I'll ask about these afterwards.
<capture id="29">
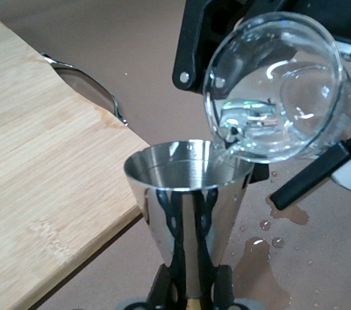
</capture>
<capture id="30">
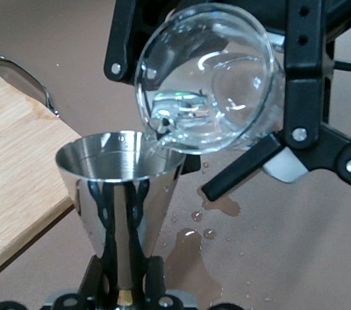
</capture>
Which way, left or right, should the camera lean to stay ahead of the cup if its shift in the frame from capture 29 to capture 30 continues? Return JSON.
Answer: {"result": "left"}
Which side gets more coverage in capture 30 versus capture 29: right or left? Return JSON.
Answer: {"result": "right"}
